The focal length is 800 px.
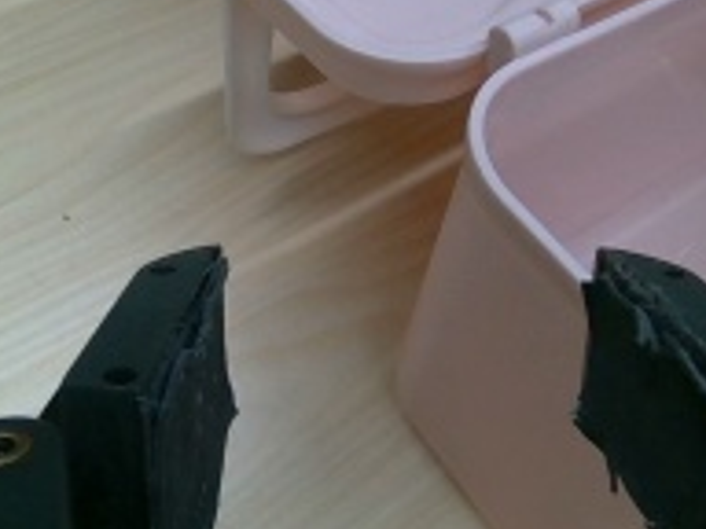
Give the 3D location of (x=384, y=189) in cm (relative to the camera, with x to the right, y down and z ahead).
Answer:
(1.2, -2.9, 30.5)

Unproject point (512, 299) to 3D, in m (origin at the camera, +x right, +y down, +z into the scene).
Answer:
(0.033, 0.007, 0.167)

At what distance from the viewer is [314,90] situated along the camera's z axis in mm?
293

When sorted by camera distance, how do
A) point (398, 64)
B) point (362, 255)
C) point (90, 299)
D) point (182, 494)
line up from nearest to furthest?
point (182, 494) → point (398, 64) → point (90, 299) → point (362, 255)

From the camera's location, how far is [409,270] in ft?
0.942

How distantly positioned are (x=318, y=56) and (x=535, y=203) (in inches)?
3.47

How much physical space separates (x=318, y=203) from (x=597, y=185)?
0.100 meters

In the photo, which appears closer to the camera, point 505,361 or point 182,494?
point 182,494

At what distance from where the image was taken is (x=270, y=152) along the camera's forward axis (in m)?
0.305

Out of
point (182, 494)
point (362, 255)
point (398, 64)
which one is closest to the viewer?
point (182, 494)

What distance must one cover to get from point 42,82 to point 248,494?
184 millimetres

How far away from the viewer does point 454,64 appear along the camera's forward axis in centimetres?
17.4

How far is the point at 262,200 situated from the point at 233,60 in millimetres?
66

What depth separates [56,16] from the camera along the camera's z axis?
1.093 feet

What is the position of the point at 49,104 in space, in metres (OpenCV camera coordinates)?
(-0.118, -0.062, 0.309)

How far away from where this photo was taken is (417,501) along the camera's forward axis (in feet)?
0.800

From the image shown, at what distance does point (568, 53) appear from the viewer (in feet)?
0.568

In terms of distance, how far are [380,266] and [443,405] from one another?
0.076 metres

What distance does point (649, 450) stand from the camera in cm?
8.9

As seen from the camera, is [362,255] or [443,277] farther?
[362,255]

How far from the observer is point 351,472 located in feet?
0.808

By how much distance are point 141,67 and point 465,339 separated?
197 mm

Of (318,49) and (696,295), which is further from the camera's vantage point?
(318,49)
